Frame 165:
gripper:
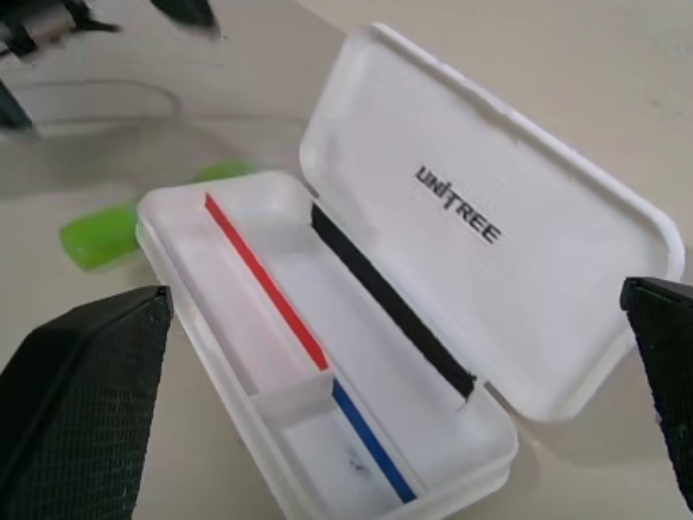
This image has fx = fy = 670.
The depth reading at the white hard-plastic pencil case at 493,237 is 0.24 m.
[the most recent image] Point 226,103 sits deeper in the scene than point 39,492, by 0.37 m.
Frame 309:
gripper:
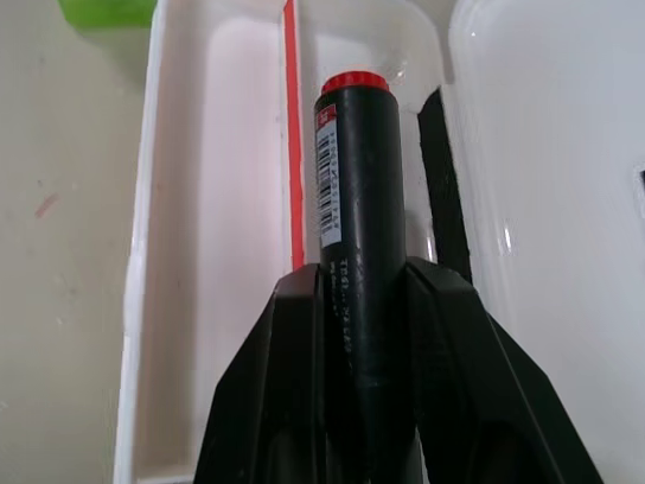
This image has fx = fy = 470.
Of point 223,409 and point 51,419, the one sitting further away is point 51,419.
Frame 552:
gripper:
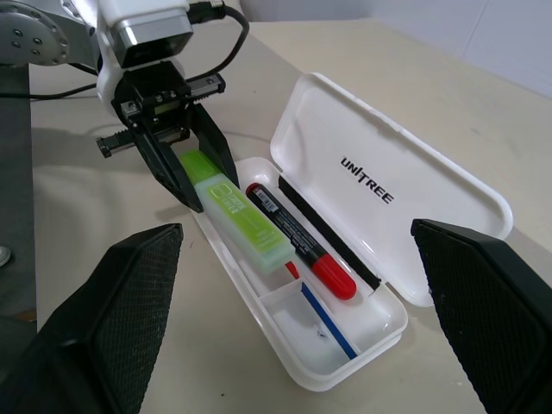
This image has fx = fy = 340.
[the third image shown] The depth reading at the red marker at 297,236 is 0.25 m.
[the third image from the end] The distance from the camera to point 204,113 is 0.42 m.
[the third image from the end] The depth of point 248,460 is 0.24 m.
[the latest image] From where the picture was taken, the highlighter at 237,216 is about 0.22 m away.
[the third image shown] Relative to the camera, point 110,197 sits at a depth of 0.28 m.
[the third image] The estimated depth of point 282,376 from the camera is 0.19 m.
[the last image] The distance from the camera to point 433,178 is 0.21 m.
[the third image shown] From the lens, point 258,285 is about 0.23 m away.
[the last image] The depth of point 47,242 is 0.24 m.
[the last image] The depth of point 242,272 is 0.23 m.
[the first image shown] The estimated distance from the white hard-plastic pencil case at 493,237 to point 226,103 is 0.25 m.
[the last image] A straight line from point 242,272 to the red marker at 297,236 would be 0.05 m long.
